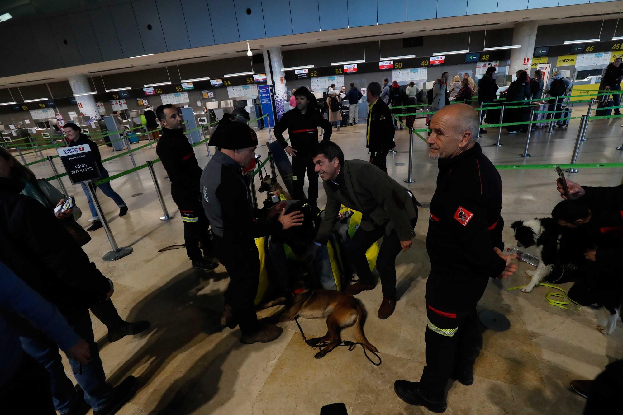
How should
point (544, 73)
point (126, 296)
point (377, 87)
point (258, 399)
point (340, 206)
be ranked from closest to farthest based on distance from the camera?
point (258, 399) < point (340, 206) < point (126, 296) < point (377, 87) < point (544, 73)

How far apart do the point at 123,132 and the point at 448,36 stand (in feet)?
53.1

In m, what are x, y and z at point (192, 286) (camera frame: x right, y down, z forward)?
(-1.39, 0.92, 3.40)

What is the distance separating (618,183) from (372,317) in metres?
5.37

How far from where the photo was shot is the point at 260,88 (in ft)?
45.4

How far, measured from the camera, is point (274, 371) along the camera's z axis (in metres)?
2.31

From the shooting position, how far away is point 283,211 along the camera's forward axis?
2.78 m

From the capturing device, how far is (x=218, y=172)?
2049 mm

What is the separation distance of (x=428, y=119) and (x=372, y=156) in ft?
23.6

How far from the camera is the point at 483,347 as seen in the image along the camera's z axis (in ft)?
7.63

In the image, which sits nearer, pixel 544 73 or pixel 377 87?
pixel 377 87

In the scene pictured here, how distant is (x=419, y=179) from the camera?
6.11 m

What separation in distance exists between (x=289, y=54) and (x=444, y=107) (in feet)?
56.1

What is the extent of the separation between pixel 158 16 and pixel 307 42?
20.8ft

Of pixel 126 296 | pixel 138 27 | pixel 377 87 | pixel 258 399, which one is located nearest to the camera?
pixel 258 399

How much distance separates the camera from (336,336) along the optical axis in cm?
247

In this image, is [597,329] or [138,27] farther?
[138,27]

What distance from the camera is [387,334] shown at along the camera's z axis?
254 cm

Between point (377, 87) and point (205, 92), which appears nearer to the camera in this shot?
point (377, 87)

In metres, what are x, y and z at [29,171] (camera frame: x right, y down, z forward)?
(-2.46, -0.31, 2.55)

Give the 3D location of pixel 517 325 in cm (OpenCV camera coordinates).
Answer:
(176, 100, 250)

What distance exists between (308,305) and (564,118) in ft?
31.6

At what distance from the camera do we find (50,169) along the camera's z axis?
11.1m
